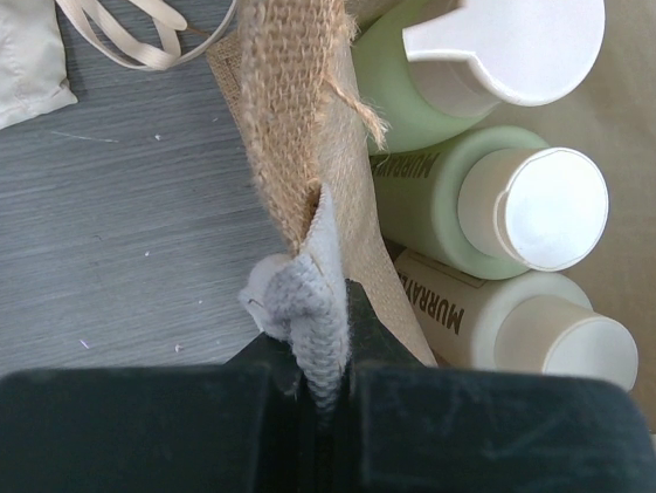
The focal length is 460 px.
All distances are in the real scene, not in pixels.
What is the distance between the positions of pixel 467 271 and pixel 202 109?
18.6 cm

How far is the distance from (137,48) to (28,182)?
0.10 metres

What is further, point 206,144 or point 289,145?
point 206,144

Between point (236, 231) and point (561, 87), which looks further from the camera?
point (236, 231)

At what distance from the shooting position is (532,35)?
12.6 cm

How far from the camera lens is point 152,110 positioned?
276mm

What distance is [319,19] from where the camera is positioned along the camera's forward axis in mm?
80

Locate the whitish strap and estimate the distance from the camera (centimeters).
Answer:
[319,317], 7.6 centimeters

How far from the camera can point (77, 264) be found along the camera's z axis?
28.2cm

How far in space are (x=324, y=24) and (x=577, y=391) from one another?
7.2 centimetres

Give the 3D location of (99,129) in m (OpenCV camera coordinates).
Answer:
(-0.136, -0.070, 0.272)

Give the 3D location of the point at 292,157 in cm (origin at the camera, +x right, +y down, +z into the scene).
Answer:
(-0.6, -1.6, 8.4)

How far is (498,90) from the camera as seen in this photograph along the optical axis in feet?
0.42

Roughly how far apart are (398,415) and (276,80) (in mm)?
61

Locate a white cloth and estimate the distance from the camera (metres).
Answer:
(6, 48), 0.244 metres

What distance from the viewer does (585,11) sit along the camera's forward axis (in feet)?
0.42

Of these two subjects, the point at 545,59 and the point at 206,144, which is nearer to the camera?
the point at 545,59

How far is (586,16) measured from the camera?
0.13 metres

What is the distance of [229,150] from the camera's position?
288mm
